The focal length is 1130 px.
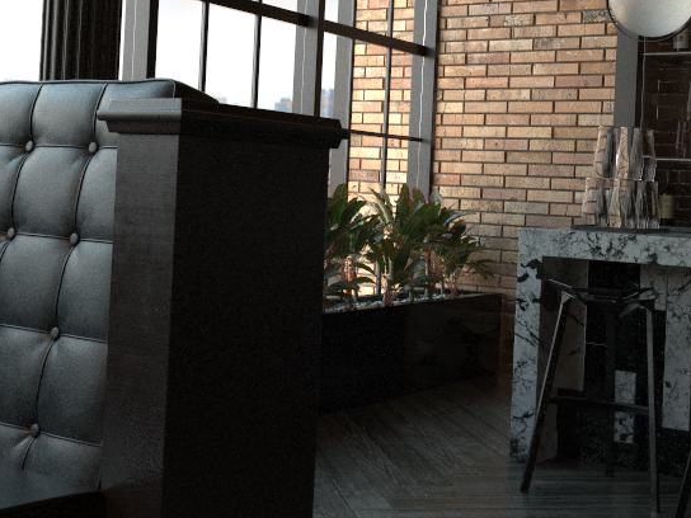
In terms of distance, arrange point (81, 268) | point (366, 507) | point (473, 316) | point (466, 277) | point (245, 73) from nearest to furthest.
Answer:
point (81, 268)
point (366, 507)
point (245, 73)
point (473, 316)
point (466, 277)

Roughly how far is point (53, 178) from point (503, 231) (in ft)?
15.3

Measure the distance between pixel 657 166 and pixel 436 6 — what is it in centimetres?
161

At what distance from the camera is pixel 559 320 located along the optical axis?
4.07 metres

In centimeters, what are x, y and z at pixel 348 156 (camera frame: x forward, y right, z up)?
(613, 2, 56)

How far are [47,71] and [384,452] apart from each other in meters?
2.25

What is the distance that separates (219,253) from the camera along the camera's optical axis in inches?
75.6

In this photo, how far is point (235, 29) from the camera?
527 centimetres

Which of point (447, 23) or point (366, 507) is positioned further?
point (447, 23)

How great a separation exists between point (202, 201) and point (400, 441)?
2.95 m

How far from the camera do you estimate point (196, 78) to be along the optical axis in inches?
200

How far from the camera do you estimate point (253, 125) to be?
6.31 feet

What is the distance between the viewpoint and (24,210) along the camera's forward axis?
215cm

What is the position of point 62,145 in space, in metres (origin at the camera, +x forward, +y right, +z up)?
(2.13, -0.54, 0.22)

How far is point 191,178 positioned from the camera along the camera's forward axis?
6.05 ft

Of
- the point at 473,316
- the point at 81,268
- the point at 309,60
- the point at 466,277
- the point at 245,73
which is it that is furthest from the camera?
the point at 466,277

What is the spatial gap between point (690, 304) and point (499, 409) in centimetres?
146

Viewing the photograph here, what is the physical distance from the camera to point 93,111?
210 cm

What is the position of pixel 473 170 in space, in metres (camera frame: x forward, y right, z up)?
(6.62, 0.75, 0.52)

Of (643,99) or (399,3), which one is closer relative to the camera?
(643,99)

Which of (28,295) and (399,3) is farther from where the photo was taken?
(399,3)

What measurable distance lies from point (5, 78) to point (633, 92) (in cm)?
340

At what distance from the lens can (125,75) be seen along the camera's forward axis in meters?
4.70
